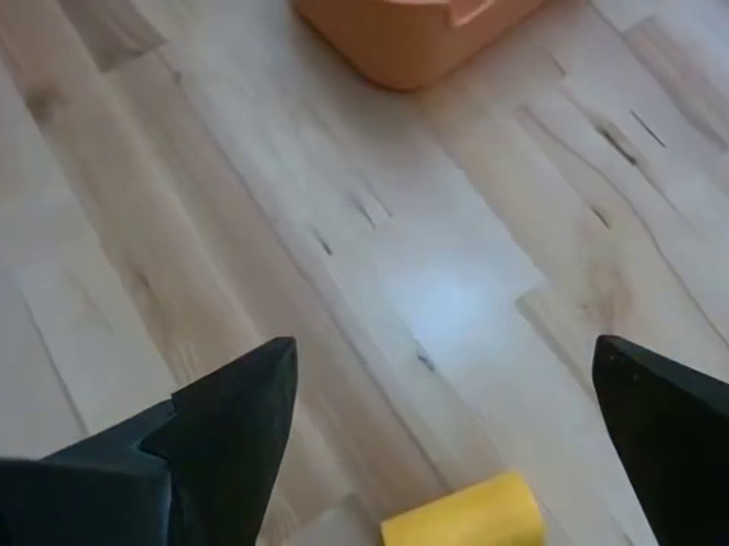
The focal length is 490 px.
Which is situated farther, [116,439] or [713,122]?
[713,122]

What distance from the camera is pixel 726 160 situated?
0.255 meters

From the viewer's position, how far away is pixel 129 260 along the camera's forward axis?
257 mm

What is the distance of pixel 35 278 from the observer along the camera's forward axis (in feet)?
0.843

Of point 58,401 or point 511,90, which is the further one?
point 511,90

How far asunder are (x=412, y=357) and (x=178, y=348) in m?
0.112

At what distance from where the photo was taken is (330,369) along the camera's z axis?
0.236 metres

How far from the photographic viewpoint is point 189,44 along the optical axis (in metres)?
0.294

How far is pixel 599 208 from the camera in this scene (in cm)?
25.1

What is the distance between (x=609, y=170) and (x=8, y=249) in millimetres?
316

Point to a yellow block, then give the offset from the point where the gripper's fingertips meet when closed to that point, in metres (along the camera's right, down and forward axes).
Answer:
(463, 513), offset (0.021, 0.075, 0.082)

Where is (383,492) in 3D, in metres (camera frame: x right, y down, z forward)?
(0.009, 0.098, 0.219)

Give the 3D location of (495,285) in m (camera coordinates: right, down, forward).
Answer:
(0.066, 0.006, 0.243)

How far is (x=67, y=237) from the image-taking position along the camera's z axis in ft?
0.861

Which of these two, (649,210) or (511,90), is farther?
(511,90)

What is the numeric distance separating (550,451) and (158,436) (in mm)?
199

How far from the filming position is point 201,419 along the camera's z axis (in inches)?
2.76

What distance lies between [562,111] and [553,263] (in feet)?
0.296
